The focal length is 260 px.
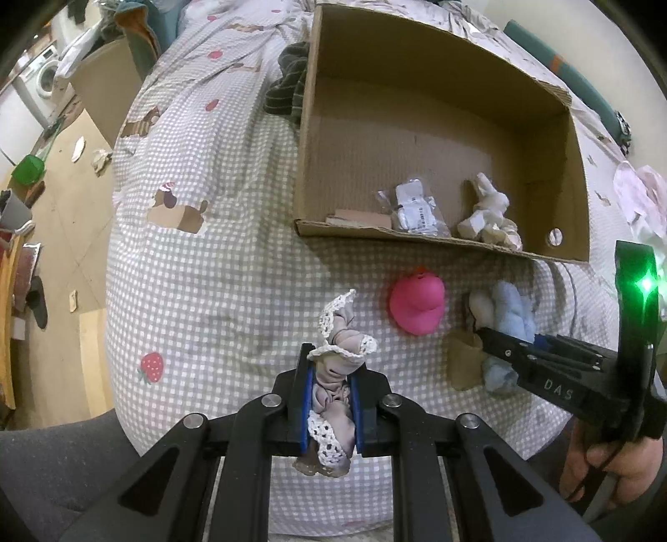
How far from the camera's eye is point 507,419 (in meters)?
0.174

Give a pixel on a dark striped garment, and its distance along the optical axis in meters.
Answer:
(289, 83), 0.215 meters

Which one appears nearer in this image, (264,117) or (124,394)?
(124,394)

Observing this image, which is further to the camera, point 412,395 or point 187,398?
point 412,395

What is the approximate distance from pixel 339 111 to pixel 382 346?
0.222 meters

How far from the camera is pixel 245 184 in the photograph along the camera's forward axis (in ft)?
0.719

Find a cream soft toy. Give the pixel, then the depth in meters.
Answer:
[487,214], 0.214 meters

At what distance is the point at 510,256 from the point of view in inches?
8.79

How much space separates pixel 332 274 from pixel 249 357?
88 mm

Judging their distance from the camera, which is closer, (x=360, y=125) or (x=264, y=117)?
(x=360, y=125)

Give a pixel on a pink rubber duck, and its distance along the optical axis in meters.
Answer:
[418,304], 0.173 meters

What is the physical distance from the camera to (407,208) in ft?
0.719

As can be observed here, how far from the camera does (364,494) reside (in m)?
0.147

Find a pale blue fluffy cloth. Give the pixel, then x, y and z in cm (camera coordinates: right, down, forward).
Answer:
[508, 317], at (13.8, 2.6, 16.4)

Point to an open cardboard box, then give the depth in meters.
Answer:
[437, 125], 0.224 meters

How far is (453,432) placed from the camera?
6.5 cm

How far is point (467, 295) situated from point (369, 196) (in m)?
0.125

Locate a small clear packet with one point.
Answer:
(414,208)

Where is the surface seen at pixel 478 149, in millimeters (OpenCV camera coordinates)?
(171, -156, 232)

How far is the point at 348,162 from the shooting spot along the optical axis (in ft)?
0.719

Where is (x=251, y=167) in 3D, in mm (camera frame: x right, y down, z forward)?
(-77, -113, 223)

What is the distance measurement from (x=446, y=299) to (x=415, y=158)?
0.464 feet

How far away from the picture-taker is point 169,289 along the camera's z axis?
0.180 m
